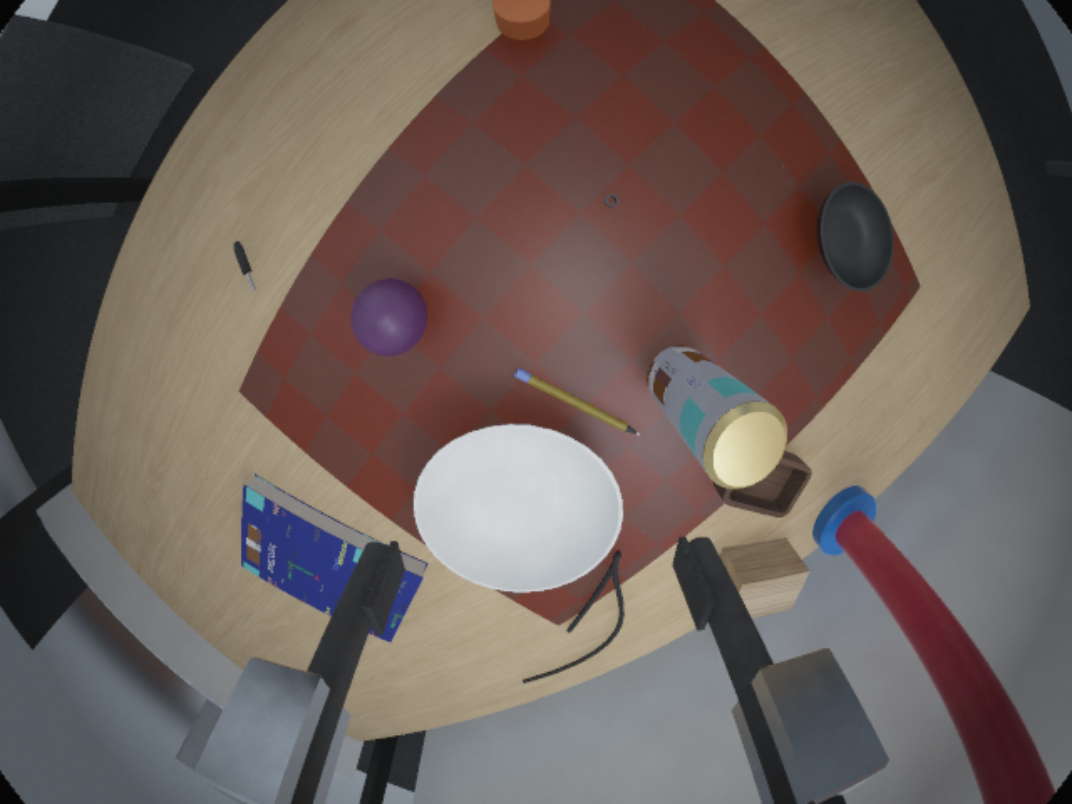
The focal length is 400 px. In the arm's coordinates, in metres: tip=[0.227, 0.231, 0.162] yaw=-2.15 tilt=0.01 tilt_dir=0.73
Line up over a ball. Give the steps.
Ball: pixel (389, 317)
Spot straight below the gripper: (539, 363)
Error right in the picture ≈ -0.097 m
Error up in the picture ≈ 0.049 m
Picture right, in the arm's axes = (cos(yaw), sin(yaw)) = (cos(-2.15), sin(-2.15)) = (-0.547, -0.837)
Picture up, in the arm's axes = (-sin(yaw), cos(yaw)) = (0.837, -0.547)
Move = error right × picture right + error up × picture up = -0.097 × (-0.547, -0.837) + 0.049 × (0.837, -0.547) = (0.094, 0.054) m
New position = tip + move = (0.227, 0.231) + (0.094, 0.054) = (0.321, 0.285) m
Distance to move = √(0.094² + 0.054²) = 0.108 m
Already lined up (within 0.02 m)? 0.108 ≥ 0.02, so no
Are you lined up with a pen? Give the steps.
Pen: pixel (573, 401)
Spot straight below the gripper: (539, 363)
Error right in the picture ≈ 0.026 m
Error up in the picture ≈ -0.029 m
Picture right, in the arm's axes = (cos(yaw), sin(yaw)) = (cos(-2.15), sin(-2.15)) = (-0.547, -0.837)
Picture up, in the arm's axes = (-sin(yaw), cos(yaw)) = (0.837, -0.547)
Move = error right × picture right + error up × picture up = 0.026 × (-0.547, -0.837) + (-0.029) × (0.837, -0.547) = (-0.038, -0.006) m
New position = tip + move = (0.227, 0.231) + (-0.038, -0.006) = (0.189, 0.225) m
Distance to move = √((-0.038)² + (-0.006)²) = 0.038 m
Lined up (within 0.02 m)? 0.038 ≥ 0.02, so no
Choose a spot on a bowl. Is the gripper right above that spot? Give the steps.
Bowl: pixel (518, 508)
Spot straight below the gripper: (539, 363)
Error right in the picture ≈ -0.021 m
Error up in the picture ≈ -0.134 m
Picture right, in the arm's axes = (cos(yaw), sin(yaw)) = (cos(-2.15), sin(-2.15)) = (-0.547, -0.837)
Picture up, in the arm's axes = (-sin(yaw), cos(yaw)) = (0.837, -0.547)
Move = error right × picture right + error up × picture up = -0.021 × (-0.547, -0.837) + (-0.134) × (0.837, -0.547) = (-0.101, 0.091) m
New position = tip + move = (0.227, 0.231) + (-0.101, 0.091) = (0.126, 0.322) m
Distance to move = √((-0.101)² + 0.091²) = 0.136 m
Lined up (within 0.02 m)? 0.136 ≥ 0.02, so no
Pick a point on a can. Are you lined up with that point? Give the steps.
Can: pixel (717, 417)
Spot straight below the gripper: (539, 363)
Error right in the picture ≈ 0.092 m
Error up in the picture ≈ 0.006 m, after correcting for the viewing angle (in raw pixels, the point is below the landing spot)
Picture right, in the arm's axes = (cos(yaw), sin(yaw)) = (cos(-2.15), sin(-2.15)) = (-0.547, -0.837)
Picture up, in the arm's axes = (-sin(yaw), cos(yaw)) = (0.837, -0.547)
Move = error right × picture right + error up × picture up = 0.092 × (-0.547, -0.837) + 0.006 × (0.837, -0.547) = (-0.045, -0.080) m
New position = tip + move = (0.227, 0.231) + (-0.045, -0.080) = (0.182, 0.151) m
Distance to move = √((-0.045)² + (-0.080)²) = 0.092 m
Lined up (within 0.02 m)? 0.092 ≥ 0.02, so no
